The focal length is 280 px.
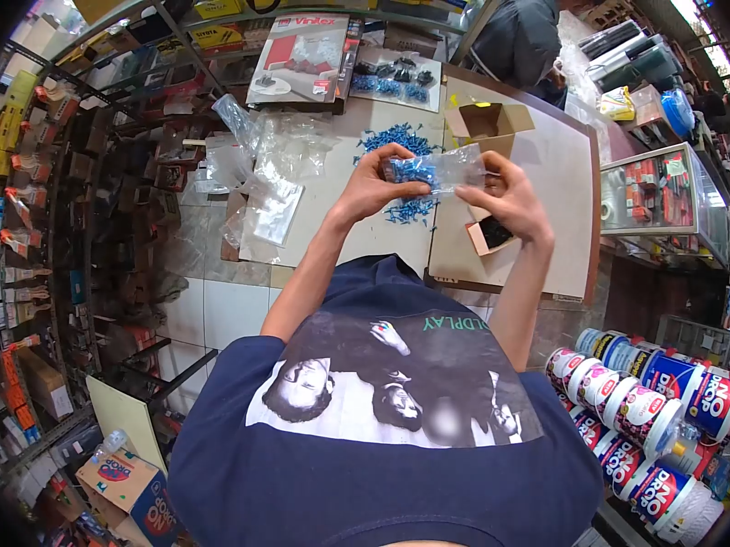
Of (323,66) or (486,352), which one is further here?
(323,66)

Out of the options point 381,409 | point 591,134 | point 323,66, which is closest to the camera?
point 381,409

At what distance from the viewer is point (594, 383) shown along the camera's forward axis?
44.14 inches

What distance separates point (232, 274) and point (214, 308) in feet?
0.793

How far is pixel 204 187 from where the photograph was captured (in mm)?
1257

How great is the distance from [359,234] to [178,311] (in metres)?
1.406

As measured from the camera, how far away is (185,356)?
1.445 metres

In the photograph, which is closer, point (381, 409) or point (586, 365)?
point (381, 409)

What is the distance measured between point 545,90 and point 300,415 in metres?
1.559

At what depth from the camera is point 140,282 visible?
1.272 metres

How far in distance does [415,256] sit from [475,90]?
50.8 centimetres

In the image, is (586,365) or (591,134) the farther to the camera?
(586,365)

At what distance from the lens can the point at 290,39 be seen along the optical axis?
20.16 inches

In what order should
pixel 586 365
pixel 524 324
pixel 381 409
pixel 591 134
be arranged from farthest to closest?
pixel 586 365, pixel 591 134, pixel 524 324, pixel 381 409

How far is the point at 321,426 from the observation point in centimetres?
18.4

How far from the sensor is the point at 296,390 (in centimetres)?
21.7

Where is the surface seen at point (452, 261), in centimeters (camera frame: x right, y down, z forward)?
(22.2, -3.1, 69.3)

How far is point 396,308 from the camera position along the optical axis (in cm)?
36.1

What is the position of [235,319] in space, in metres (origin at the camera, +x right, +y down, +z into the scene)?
(-0.716, 0.255, 1.422)

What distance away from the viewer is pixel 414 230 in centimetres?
68.4

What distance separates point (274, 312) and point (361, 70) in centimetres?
65.9

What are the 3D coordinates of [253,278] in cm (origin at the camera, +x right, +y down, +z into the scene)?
(-57.7, 2.8, 137.5)

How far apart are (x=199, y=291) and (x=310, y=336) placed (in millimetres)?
1419
